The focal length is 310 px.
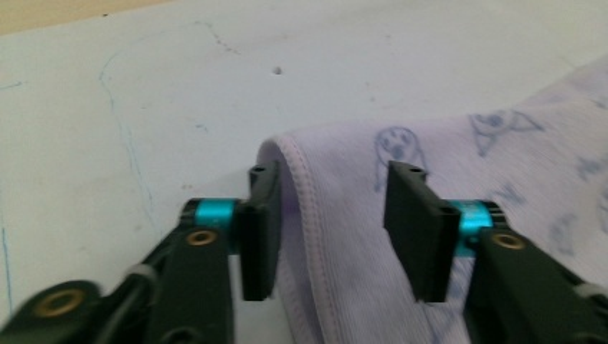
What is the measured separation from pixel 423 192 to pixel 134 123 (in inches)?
5.67

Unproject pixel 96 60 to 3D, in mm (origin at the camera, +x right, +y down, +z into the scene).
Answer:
(-121, -65, 179)

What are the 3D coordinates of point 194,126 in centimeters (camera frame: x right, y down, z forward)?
(-5.7, -2.3, 16.0)

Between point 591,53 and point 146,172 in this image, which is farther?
point 591,53

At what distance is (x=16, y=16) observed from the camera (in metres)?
0.20

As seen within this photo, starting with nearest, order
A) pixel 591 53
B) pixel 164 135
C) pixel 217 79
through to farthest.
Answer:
pixel 164 135 < pixel 217 79 < pixel 591 53

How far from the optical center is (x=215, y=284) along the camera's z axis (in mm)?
55

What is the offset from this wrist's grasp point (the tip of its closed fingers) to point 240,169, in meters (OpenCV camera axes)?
(-0.040, -0.009, 0.036)

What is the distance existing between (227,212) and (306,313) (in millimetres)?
57

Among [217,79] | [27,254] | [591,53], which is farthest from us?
[591,53]

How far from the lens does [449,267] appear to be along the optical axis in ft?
0.24

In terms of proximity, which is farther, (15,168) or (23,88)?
(23,88)

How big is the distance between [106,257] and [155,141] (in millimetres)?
58

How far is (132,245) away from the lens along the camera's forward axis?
12.7 centimetres

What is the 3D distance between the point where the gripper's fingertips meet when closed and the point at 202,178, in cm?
6.5

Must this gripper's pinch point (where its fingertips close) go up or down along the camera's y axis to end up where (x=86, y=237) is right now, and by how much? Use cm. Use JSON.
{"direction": "down", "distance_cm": 1.9}

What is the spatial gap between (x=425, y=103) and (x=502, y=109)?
0.142 ft

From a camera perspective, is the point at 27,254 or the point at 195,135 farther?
the point at 195,135

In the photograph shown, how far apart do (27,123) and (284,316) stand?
15.6cm

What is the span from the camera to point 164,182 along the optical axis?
14.2 centimetres

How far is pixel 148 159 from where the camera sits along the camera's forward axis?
148 millimetres

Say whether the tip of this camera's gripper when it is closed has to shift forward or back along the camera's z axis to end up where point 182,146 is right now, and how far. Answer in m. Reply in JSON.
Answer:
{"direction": "forward", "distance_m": 0.040}

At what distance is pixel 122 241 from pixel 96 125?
67 millimetres

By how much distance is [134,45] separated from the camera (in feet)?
0.62

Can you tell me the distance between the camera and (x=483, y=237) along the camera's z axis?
0.07 meters

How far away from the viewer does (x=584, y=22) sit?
248 mm

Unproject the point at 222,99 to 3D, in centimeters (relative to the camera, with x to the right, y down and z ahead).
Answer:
(-4.5, -4.0, 17.1)
